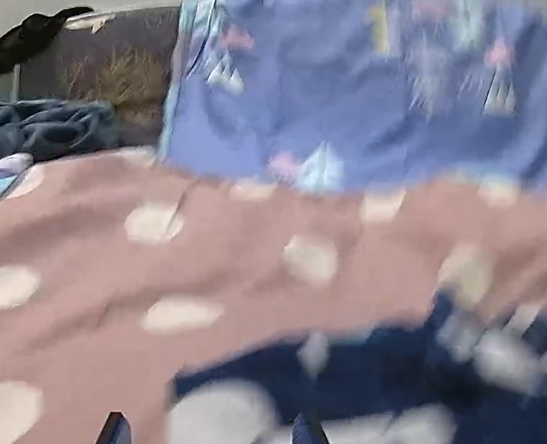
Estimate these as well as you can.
Along the camera's viewing axis, pixel column 372, row 222 is 63.5 cm out.
Along the camera's viewing axis, pixel column 366, row 343 is 27.2 cm out.
Along the camera's viewing axis, pixel column 409, row 304 is 47.7 cm out.
Along the camera's viewing axis, pixel column 541, row 175 is 83.3 cm out.
Along the camera's viewing axis, pixel column 19, row 407 is 25.8 cm out.
